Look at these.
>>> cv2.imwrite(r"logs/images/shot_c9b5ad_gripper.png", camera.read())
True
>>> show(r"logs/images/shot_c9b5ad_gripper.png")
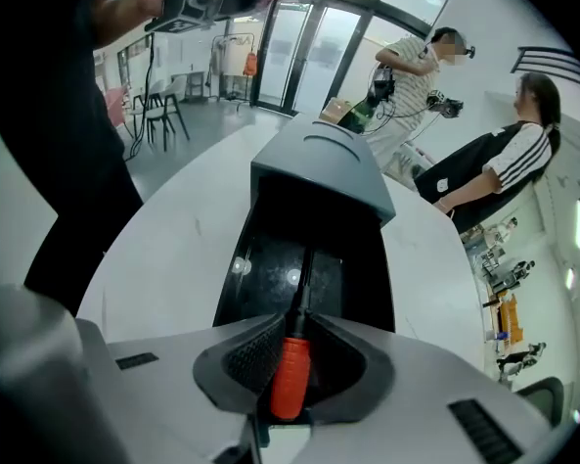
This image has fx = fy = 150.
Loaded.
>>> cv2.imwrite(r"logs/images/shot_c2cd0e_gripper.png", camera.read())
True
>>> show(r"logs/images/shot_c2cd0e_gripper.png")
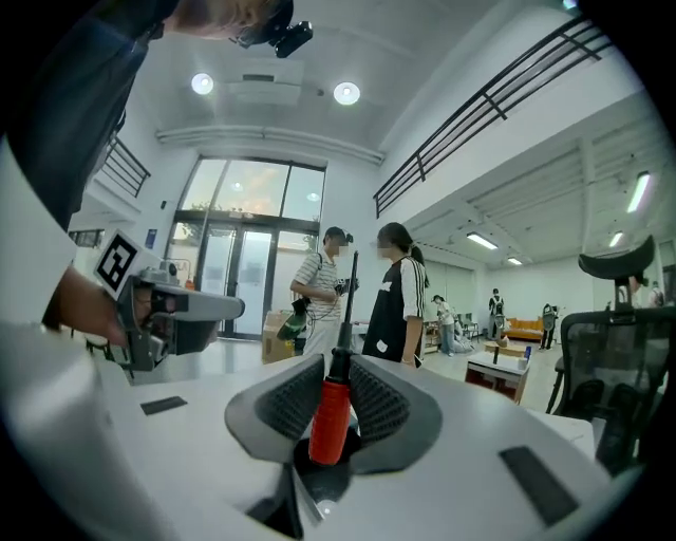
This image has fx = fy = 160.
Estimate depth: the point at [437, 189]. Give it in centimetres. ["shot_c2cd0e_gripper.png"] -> 176.0 cm.
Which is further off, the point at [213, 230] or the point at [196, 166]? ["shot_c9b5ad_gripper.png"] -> The point at [196, 166].
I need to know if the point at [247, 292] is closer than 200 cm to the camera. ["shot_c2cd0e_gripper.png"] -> No.
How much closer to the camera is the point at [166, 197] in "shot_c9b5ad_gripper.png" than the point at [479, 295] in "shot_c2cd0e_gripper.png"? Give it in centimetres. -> 429.9 cm.
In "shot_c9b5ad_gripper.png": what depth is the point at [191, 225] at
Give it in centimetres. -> 21.0 cm.
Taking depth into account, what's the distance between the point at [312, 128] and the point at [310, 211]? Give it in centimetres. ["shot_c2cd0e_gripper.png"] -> 230.4 cm.
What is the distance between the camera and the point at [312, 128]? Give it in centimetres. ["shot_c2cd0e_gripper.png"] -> 329.4 cm.
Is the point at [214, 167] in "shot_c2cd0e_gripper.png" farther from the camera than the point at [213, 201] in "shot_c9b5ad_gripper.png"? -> Yes.
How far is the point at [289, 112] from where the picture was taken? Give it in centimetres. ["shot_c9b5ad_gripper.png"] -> 290.0 cm.
